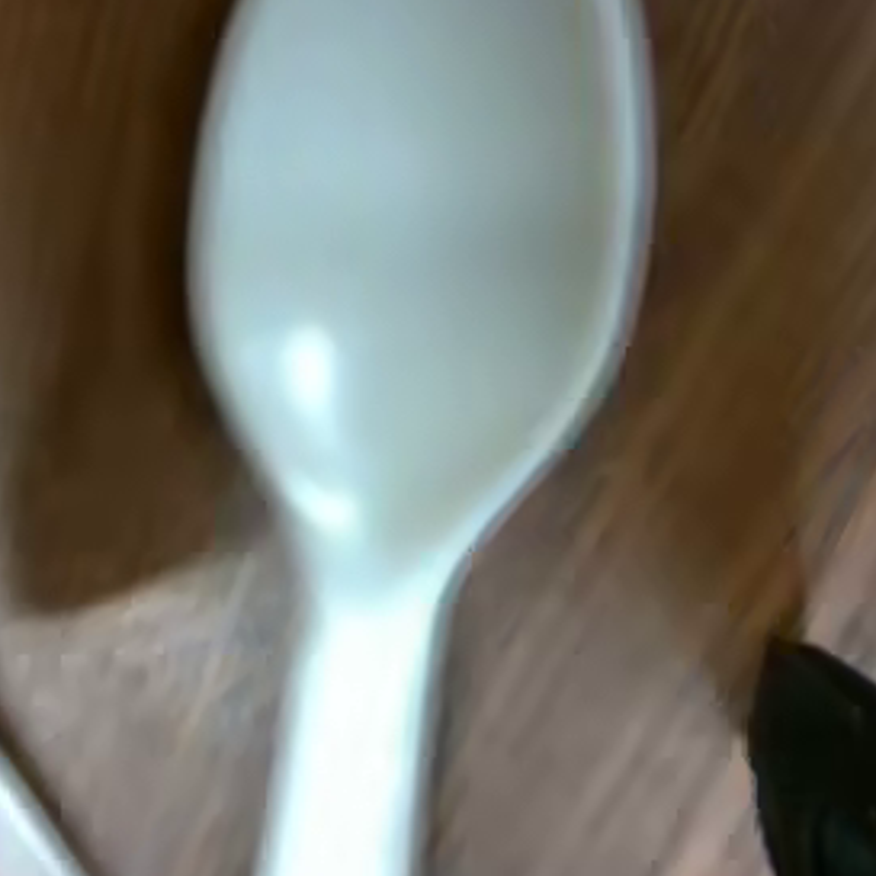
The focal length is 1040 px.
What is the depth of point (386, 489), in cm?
8.3
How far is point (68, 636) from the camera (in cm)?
10.4
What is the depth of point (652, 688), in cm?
9.8
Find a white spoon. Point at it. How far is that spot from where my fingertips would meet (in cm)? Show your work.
Where the fingertips would meet: pixel (357, 687), depth ≈ 9.5 cm
White spoon: pixel (428, 136), depth ≈ 7.5 cm
Ahead = object depth − fingertip depth = 7.5 − 9.5 = -2.0 cm
Right of the fingertips ≈ 0.5 cm
Down from the fingertips ≈ -4.7 cm
Total distance = √(ahead² + right² + down²) = √((-2.0)² + 0.5² + (-4.7)²) = 5.1 cm
